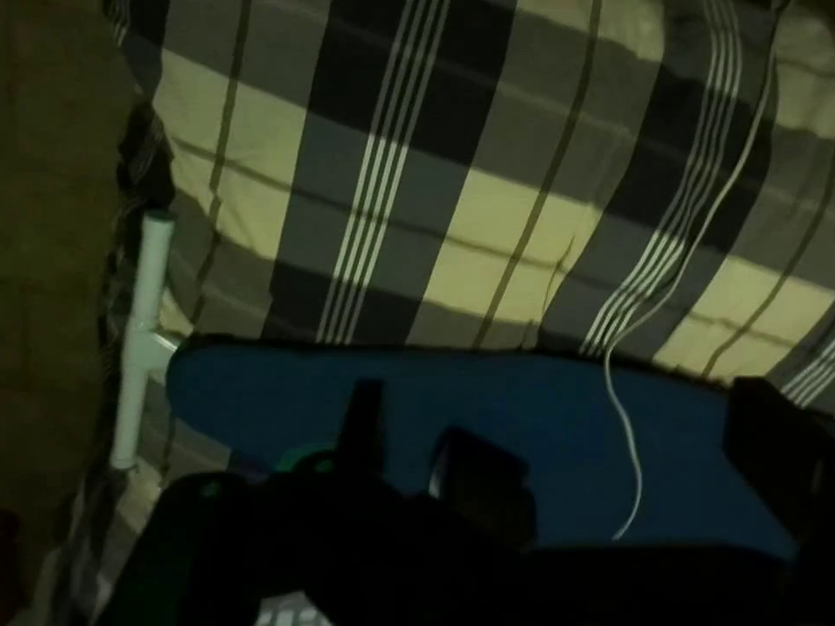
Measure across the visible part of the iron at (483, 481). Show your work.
True span: about 13.5 cm
Endpoints: (437, 450), (536, 518)
Apparent span = sqrt((536 - 437)^2 + (518 - 450)^2) = 120 px
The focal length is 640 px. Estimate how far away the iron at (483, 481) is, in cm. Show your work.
Distance = focal length * true span / apparent span = 640 * 13.5 / 120 = 72.0 cm
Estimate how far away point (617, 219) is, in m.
0.64
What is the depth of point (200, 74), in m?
0.59
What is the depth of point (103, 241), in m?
1.35
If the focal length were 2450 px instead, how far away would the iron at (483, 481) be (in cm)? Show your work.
Distance = focal length * true span / apparent span = 2450 * 13.5 / 120 = 275.6 cm
